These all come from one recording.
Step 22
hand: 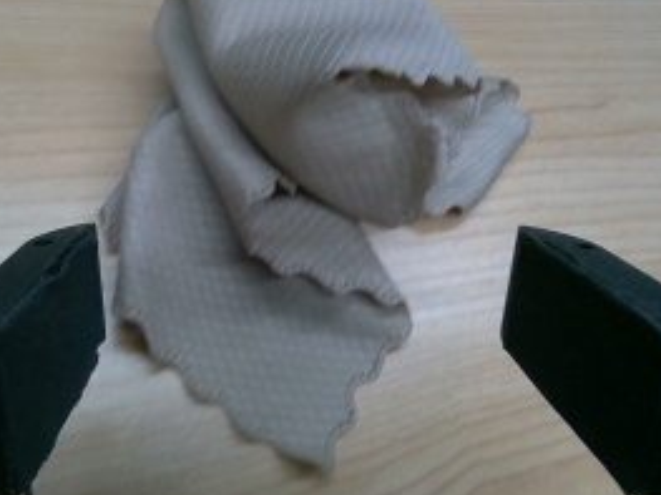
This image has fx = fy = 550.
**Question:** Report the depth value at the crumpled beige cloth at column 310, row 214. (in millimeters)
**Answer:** 142

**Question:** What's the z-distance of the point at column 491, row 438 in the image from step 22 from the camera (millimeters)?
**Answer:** 142

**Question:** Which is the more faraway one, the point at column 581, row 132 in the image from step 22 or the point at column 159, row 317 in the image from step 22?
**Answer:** point at column 581, row 132 in the image from step 22

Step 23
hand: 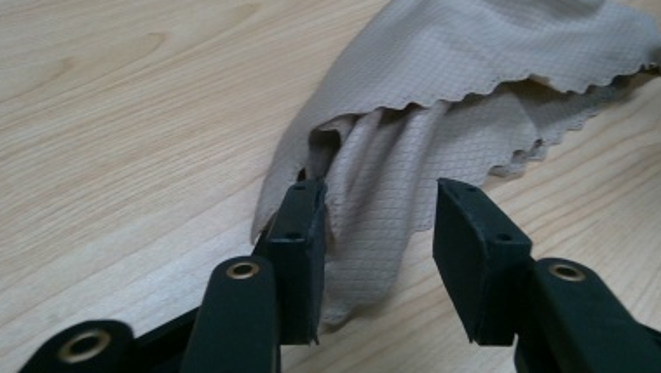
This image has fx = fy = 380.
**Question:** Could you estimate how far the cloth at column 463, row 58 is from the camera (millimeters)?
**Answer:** 152

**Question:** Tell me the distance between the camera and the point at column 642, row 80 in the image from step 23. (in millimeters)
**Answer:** 181

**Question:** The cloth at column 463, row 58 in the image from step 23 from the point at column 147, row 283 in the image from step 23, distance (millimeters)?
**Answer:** 145

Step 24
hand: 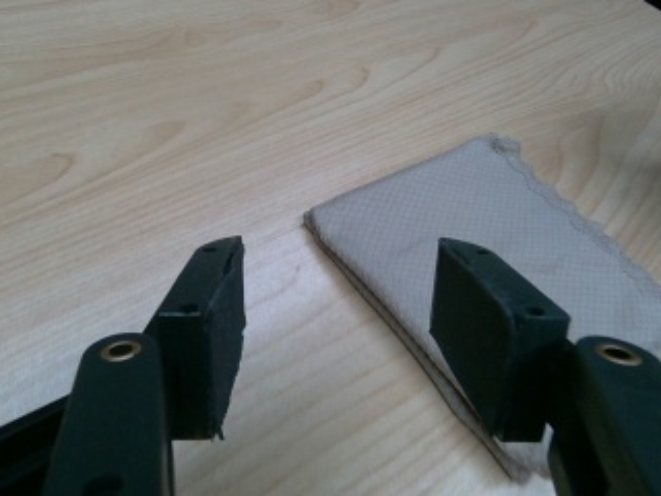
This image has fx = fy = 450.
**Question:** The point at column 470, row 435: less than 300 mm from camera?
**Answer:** yes

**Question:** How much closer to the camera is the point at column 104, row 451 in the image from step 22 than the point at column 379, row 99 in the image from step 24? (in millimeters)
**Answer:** 138

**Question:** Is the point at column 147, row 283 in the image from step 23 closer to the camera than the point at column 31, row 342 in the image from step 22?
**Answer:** no

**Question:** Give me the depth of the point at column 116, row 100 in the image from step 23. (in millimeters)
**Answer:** 167

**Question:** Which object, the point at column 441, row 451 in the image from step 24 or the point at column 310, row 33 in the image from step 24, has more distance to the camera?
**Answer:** point at column 310, row 33 in the image from step 24

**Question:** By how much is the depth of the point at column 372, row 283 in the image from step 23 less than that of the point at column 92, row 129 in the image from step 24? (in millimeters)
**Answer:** 83

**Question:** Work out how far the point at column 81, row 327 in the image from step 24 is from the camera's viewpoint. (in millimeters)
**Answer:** 140

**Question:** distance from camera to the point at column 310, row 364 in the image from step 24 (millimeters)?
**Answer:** 154

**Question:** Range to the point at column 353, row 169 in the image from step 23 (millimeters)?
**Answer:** 118

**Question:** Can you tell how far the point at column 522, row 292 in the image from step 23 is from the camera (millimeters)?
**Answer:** 70

